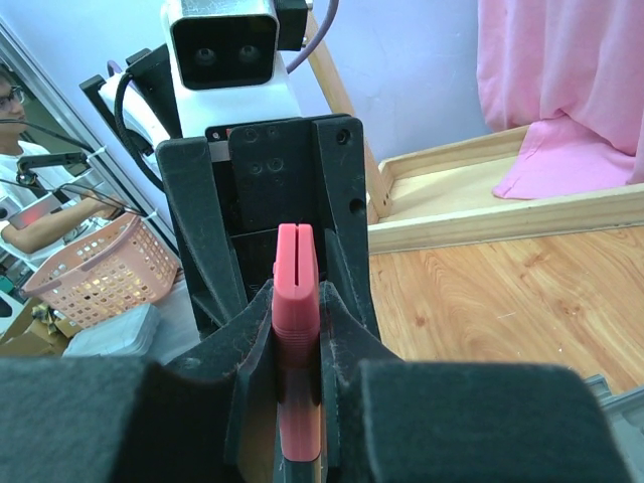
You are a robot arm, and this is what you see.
Query: Distance of pixel (368, 15) from the lens?
Result: 0.677 m
Query: Tell me the distance between the camera and pixel (154, 338).
Result: 0.776 m
Query: So how far away from us is pixel (219, 260) in this picture?
Result: 0.158 m
Query: I need to know which of pixel (29, 294) and pixel (496, 155) is farther from the camera.
Result: Pixel (29, 294)
Query: What is the depth value of pixel (554, 186)?
Result: 0.583 m
